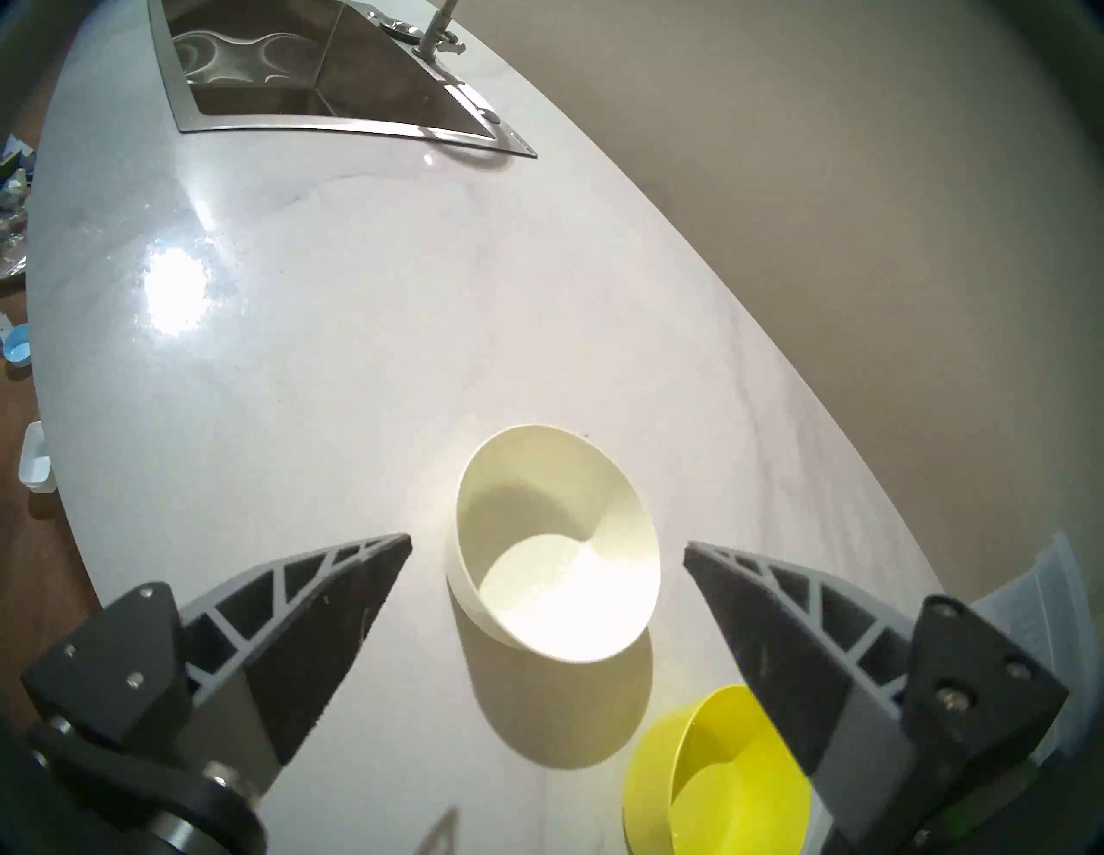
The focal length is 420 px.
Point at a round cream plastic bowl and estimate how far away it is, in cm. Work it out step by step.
Position in the image: (557, 571)
Edge pixels: (544, 655), (571, 433)
Apparent size = √((571 − 544)² + (655 − 433)²) = 224 px
True size ≈ 12.0 cm
Distance from the camera = focal length × true size / apparent size = 420 × 12.0 / 224 = 22.5 cm
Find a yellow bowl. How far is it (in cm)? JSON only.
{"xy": [714, 785], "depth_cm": 21.2}
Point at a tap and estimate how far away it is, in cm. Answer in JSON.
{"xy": [438, 40], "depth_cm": 53.8}
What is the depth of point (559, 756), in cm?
18.6
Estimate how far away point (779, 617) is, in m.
0.07
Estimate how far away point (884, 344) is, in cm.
79.4
